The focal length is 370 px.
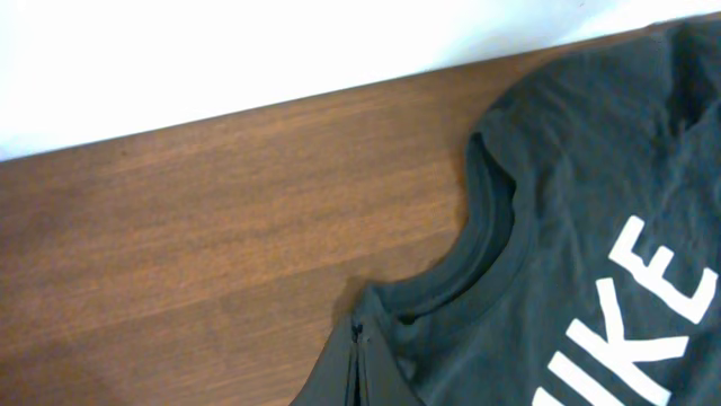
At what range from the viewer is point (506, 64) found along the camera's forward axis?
13.62 inches

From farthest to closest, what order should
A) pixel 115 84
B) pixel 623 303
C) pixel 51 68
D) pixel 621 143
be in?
pixel 621 143
pixel 623 303
pixel 115 84
pixel 51 68

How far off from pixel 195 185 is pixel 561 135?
316 mm

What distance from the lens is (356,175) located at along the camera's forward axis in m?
0.305

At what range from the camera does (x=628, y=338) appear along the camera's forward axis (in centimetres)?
28.2

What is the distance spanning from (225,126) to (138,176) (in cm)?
8.0

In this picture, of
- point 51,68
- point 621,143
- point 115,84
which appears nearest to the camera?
point 51,68

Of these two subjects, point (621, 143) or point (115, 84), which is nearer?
point (115, 84)

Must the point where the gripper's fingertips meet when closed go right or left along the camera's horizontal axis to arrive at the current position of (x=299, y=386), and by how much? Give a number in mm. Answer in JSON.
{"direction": "left", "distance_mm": 43}

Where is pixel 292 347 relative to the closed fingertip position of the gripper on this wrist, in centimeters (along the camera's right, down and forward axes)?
(-4.9, 7.1, 17.0)

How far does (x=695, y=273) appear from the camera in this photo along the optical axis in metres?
0.300

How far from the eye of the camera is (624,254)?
11.80 inches

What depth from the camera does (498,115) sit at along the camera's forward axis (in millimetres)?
325

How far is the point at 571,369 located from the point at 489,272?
93 mm

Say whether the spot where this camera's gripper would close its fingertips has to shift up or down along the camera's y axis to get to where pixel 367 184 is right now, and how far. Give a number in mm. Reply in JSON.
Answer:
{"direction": "up", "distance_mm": 50}

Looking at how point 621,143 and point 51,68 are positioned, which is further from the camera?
point 621,143

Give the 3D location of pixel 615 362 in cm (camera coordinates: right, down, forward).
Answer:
(19.4, 12.1, 27.6)

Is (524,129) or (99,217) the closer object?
(99,217)

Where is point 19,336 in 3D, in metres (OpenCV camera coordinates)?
(-0.241, 0.093, 0.255)

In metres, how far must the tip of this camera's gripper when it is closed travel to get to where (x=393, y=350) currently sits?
0.187

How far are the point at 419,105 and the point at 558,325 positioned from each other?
0.212 meters

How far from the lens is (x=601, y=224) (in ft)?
0.999

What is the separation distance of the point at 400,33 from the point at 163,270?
0.262 metres

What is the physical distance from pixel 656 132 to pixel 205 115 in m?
0.407

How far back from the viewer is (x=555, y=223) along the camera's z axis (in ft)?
0.981

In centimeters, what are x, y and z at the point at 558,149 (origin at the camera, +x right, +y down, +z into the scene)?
(17.2, -4.7, 31.8)

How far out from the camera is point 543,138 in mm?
321
